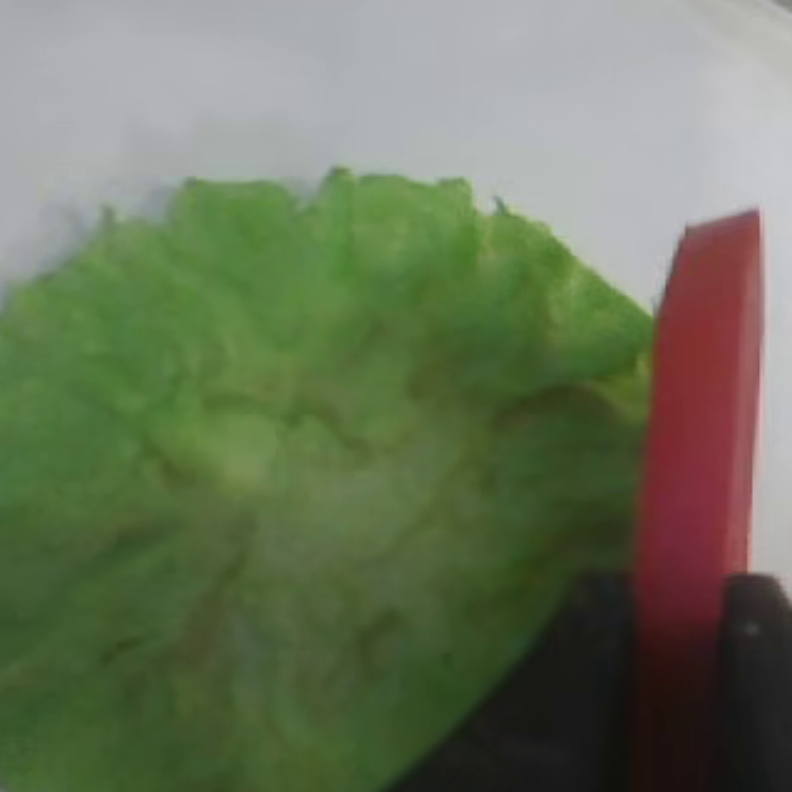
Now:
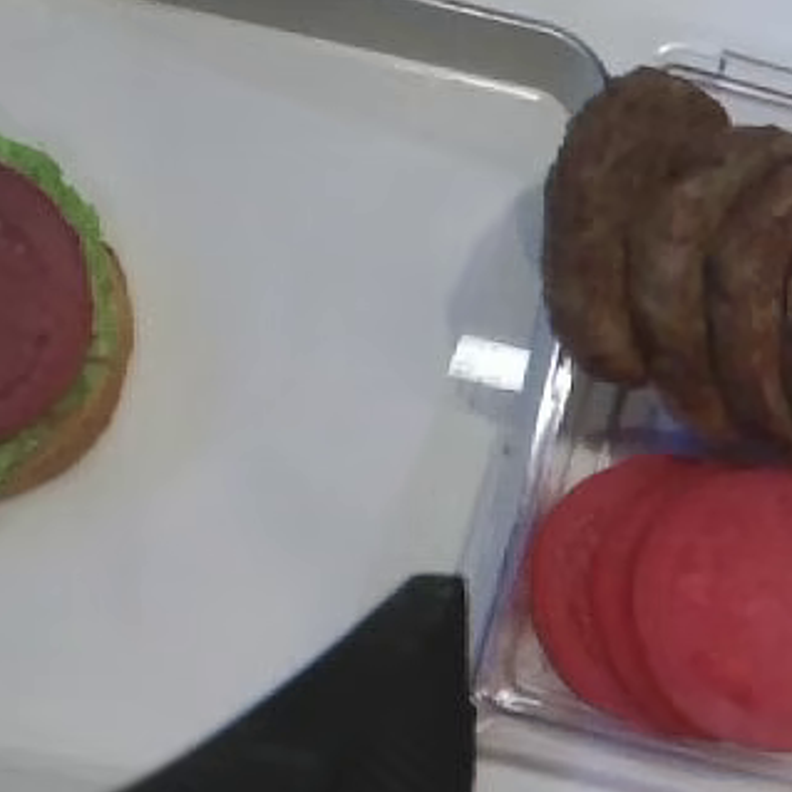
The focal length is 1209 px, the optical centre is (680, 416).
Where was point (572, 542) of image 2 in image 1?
out of view
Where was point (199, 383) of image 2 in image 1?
hidden
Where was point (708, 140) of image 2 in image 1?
out of view
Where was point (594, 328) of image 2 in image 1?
out of view
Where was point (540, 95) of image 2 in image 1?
out of view
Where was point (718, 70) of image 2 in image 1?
out of view
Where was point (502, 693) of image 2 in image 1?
out of view
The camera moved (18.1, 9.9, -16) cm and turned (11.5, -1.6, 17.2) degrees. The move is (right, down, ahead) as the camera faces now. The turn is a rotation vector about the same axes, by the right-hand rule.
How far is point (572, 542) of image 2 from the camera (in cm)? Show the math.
Same point in image 1: out of view, so can't triangulate
Estimated depth ≈ 32.8 cm
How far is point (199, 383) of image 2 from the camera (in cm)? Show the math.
Same point in image 1: hidden, so can't triangulate
Estimated depth ≈ 36.0 cm
